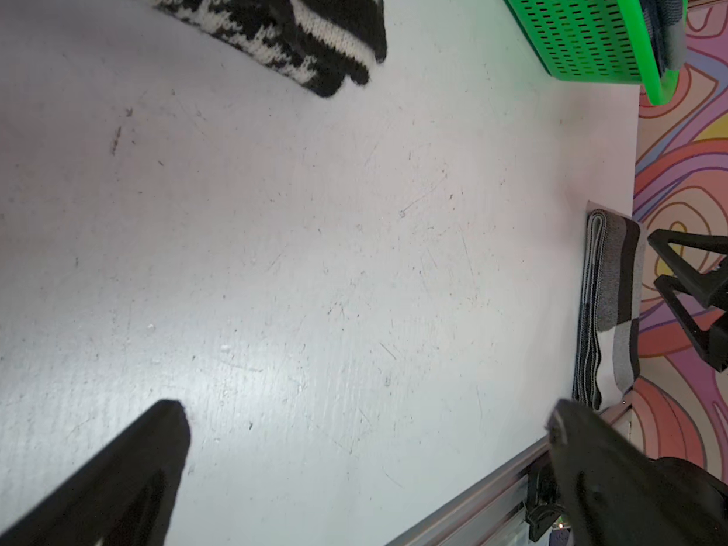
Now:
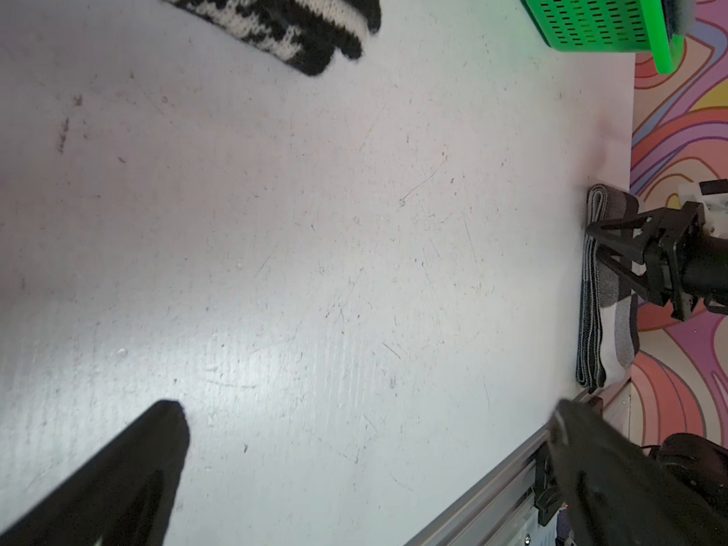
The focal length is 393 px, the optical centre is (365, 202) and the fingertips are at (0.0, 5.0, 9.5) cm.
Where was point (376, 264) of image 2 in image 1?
[376, 269]
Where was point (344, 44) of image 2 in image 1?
[353, 71]
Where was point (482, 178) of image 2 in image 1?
[481, 196]
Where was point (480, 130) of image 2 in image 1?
[479, 151]
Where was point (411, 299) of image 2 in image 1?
[408, 304]
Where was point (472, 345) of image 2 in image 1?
[466, 354]
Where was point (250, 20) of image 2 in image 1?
[274, 50]
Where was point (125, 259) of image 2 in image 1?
[158, 247]
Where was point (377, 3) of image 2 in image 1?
[383, 38]
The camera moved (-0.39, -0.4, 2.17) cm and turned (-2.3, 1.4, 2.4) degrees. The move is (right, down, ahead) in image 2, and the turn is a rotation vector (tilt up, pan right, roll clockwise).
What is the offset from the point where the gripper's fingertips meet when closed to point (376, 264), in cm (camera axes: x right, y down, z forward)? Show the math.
In image 1: (376, 269)
Lens distortion: small, but non-square pixels can throw off triangulation
Depth by eye ~ 22.2 cm
Right of the camera ~ 0.7 cm
Down from the camera ~ 3.3 cm
Offset = (right, down, depth) - fingertips = (0.7, 3.3, 22.2) - (0.0, 5.0, 9.5) = (0.7, -1.7, 12.7) cm
If I closed now, would that point be between the fingertips? no
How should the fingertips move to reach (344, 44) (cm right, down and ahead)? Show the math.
In image 1: (353, 71)
Lens distortion: small
Without the rotation = (353, 71) rotated by (2.3, -1.4, -2.4) degrees = (337, 54)
Parallax in y = 54 - 44 = 10 px
Pixels from centre = 54 - 202 = -148 px
Depth = (focal length * move down - pixels from centre * move ahead) / parallax = (393 * (-0.4) - (-148) * 2.17) / 10 = (-157.2 - (-321.16)) / 10 = 163.96 / 10 = 16.4 cm
Right of the camera ~ -0.9 cm
Down from the camera ~ -6.2 cm
Offset = (right, down, depth) - fingertips = (-0.9, -6.2, 16.4) - (0.0, 5.0, 9.5) = (-0.9, -11.2, 6.9) cm
If I closed now, would that point be between the fingertips? no
